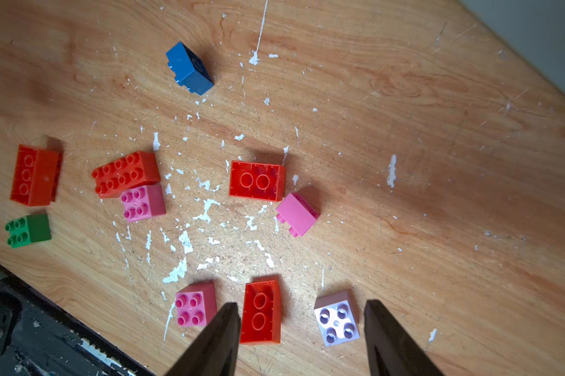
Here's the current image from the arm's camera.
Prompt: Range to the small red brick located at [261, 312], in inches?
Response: Roughly 8.0 inches.

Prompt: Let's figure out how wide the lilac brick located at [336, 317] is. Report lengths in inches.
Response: Roughly 1.3 inches.

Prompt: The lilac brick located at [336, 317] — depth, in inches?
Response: Roughly 7.5 inches.

